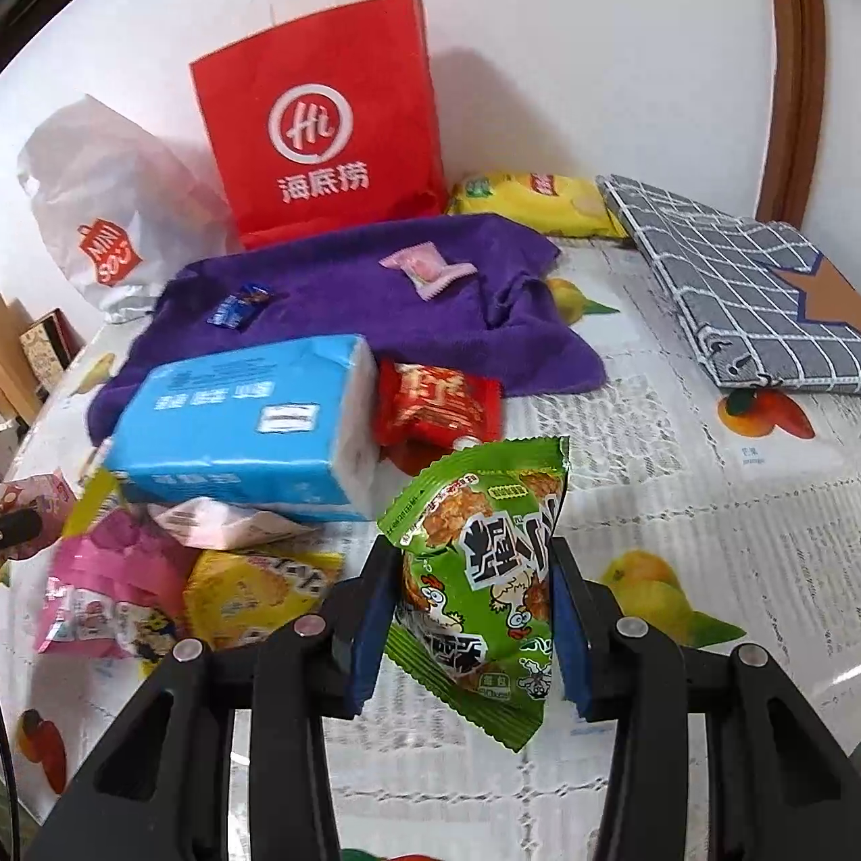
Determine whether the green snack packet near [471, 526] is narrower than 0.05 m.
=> Yes
